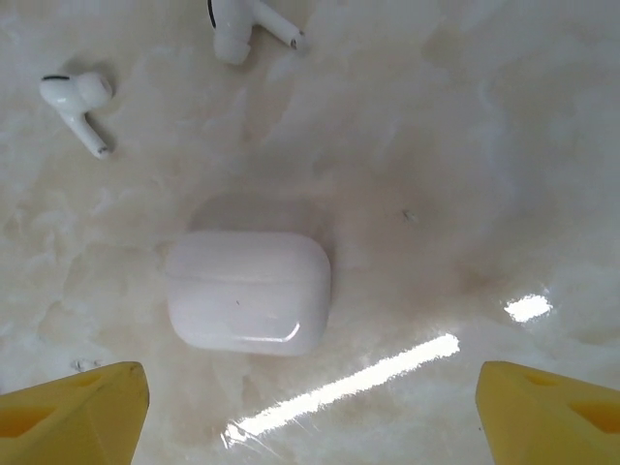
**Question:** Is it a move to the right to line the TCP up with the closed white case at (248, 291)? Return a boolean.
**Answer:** false

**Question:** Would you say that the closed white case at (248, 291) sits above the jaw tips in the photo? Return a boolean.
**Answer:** true

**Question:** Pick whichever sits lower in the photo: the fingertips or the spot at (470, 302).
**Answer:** the fingertips

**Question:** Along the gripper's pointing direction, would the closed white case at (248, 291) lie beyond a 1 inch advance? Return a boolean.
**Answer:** true

